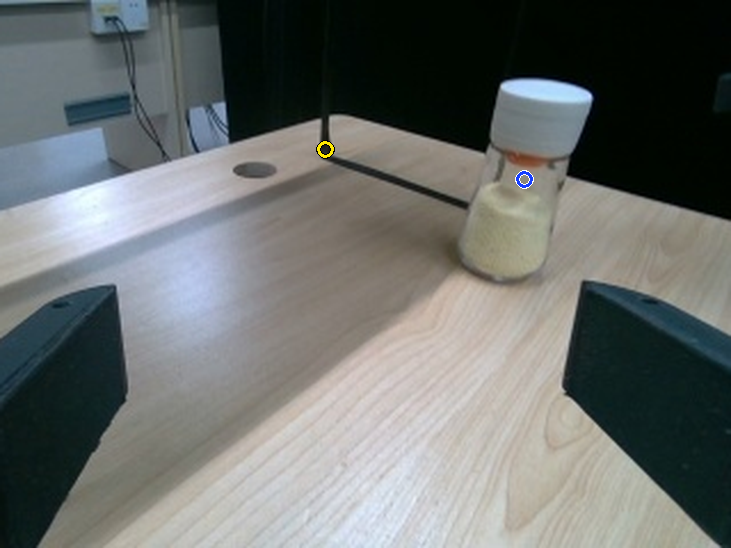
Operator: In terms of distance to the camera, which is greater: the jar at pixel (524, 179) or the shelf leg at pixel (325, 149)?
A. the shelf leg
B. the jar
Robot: A. the shelf leg
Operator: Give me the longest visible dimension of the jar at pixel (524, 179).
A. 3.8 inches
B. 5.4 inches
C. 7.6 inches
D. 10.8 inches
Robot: B. 5.4 inches
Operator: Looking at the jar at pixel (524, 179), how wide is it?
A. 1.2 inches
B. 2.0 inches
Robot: B. 2.0 inches
